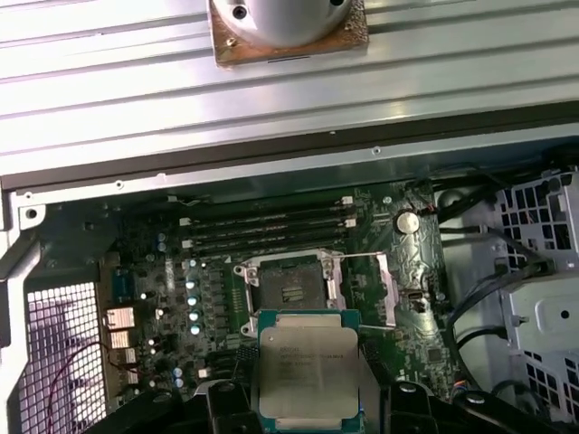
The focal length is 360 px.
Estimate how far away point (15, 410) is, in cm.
20.1
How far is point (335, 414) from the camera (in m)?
0.15
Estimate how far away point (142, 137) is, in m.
0.37
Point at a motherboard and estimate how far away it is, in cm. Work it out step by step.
Pixel: (205, 264)
Edges: (130, 307), (446, 289)
Size in pixels = sqrt((446 - 130)^2 + (307 - 289)^2) = 317 px
True size ≈ 28.3 cm
Distance from the camera = focal length * true size / size in pixels = 360 * 28.3 / 317 = 32.1 cm
